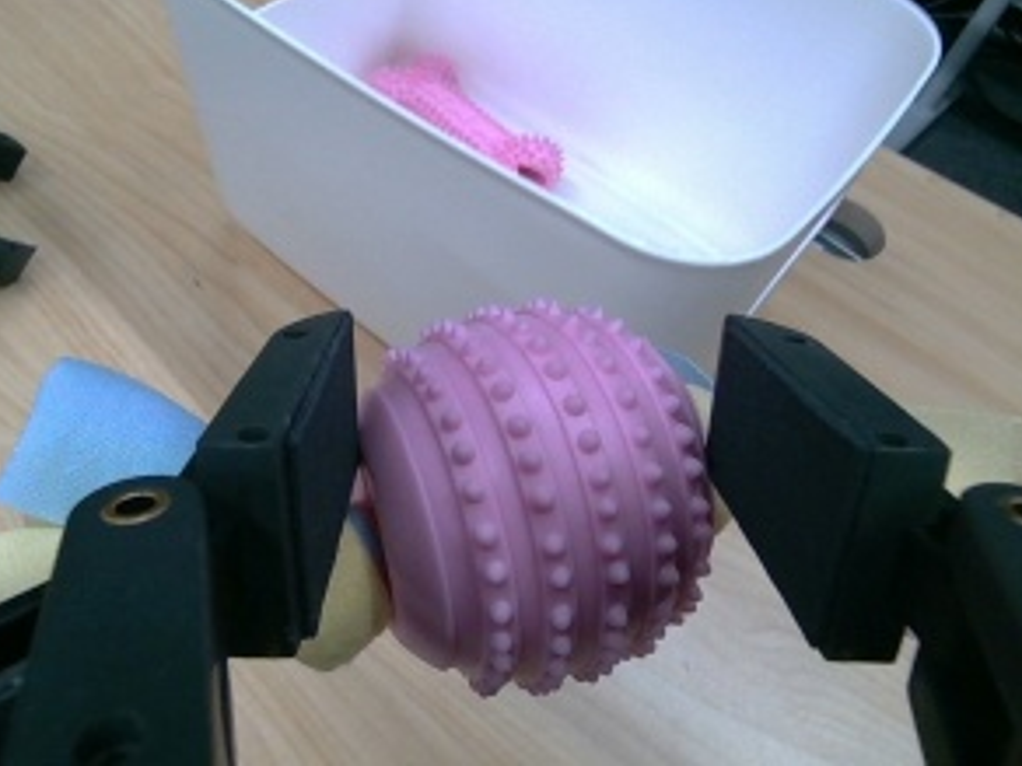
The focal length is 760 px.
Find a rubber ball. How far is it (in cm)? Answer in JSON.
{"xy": [533, 498], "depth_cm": 9.0}
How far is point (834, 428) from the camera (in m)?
0.076
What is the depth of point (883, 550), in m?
0.074
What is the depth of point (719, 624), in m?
0.287
